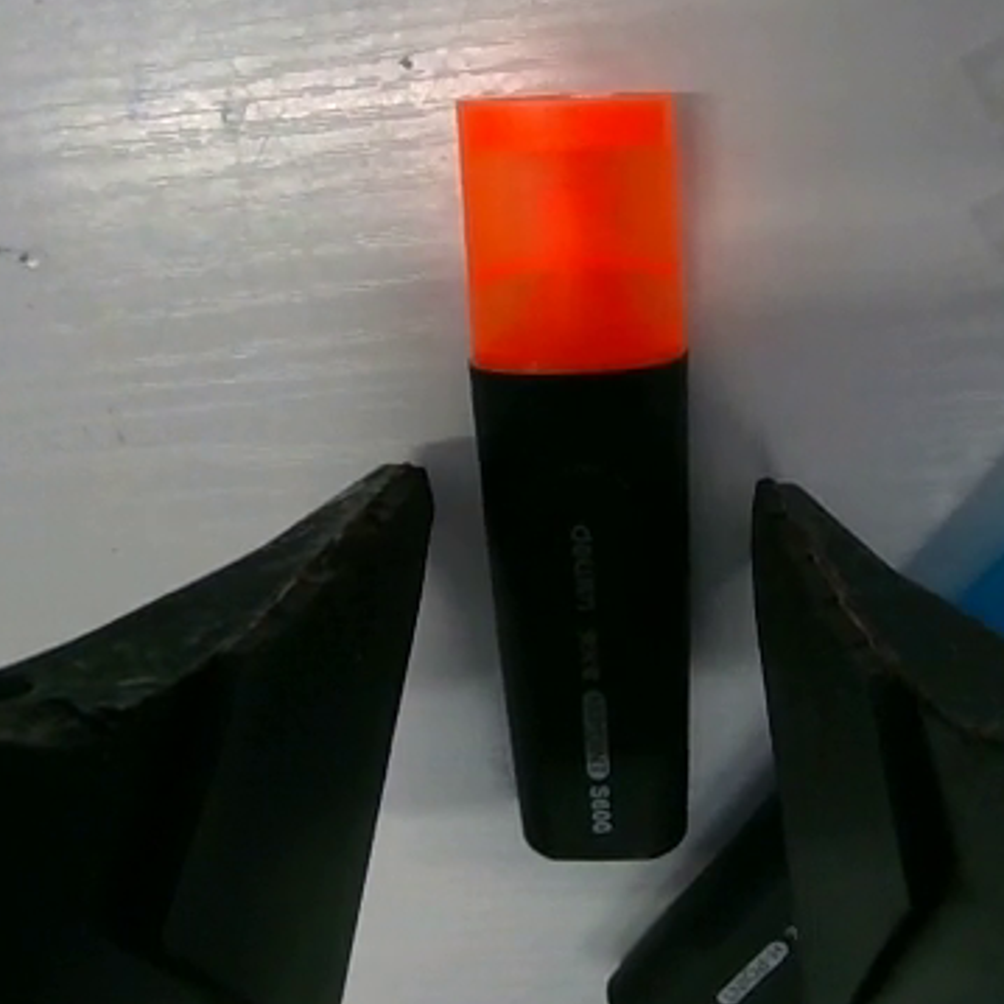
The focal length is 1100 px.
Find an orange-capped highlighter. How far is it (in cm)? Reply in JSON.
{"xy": [574, 180], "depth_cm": 12.8}
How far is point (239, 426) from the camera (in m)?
0.152
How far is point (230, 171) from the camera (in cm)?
14.4
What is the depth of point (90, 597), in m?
0.159
